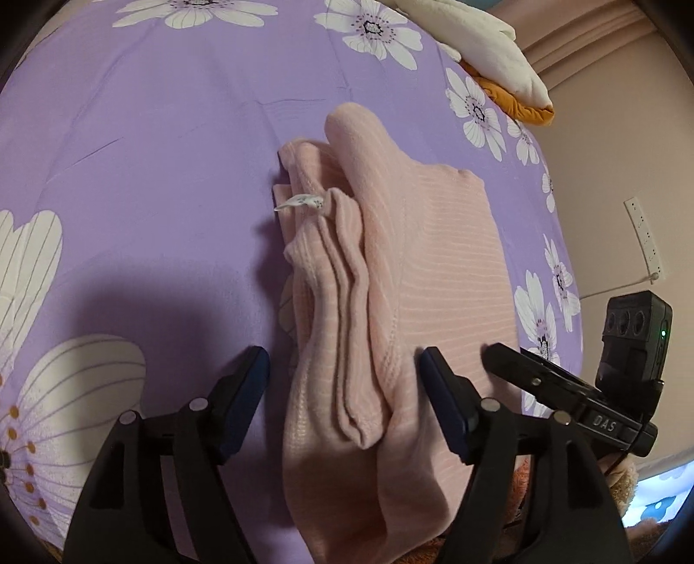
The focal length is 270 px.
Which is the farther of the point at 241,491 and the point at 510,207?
the point at 510,207

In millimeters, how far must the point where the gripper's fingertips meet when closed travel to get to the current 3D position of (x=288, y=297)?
40

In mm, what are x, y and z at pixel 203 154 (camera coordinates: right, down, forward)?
(-83, -74, 124)

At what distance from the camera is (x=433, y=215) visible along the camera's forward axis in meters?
0.16

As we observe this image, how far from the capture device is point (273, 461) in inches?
3.77

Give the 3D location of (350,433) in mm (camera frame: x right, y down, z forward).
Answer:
(1, 55, 87)

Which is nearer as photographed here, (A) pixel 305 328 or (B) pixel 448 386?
(B) pixel 448 386

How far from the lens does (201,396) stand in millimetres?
90

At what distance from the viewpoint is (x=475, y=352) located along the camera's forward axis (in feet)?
0.47

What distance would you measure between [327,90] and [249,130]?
0.12 m

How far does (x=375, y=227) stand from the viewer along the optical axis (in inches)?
4.03

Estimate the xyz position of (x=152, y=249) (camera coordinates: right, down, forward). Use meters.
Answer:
(-0.088, -0.015, 0.095)

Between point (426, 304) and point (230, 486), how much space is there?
0.13m

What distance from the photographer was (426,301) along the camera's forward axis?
0.423ft

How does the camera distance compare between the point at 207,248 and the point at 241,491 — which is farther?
the point at 207,248

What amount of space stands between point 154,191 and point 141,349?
0.08 meters

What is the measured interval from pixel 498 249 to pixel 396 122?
0.18m

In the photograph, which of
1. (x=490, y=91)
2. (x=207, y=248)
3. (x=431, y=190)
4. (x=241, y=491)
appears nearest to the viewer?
(x=241, y=491)

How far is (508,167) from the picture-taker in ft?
1.55

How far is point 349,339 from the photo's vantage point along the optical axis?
0.09 meters

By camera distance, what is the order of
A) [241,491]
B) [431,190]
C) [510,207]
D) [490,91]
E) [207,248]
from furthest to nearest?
[490,91] → [510,207] → [431,190] → [207,248] → [241,491]

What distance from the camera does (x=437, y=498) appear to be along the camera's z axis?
8.1 centimetres

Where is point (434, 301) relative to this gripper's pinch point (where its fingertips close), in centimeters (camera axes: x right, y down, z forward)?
(4.5, -2.6, 0.3)

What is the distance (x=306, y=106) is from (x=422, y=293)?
0.586ft

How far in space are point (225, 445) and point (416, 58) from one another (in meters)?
0.60

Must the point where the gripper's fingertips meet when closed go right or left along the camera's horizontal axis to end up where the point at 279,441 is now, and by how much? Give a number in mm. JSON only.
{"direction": "left", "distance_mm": 30}

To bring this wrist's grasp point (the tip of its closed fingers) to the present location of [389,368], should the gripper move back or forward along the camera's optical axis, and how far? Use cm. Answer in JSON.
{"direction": "back", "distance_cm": 3.5}
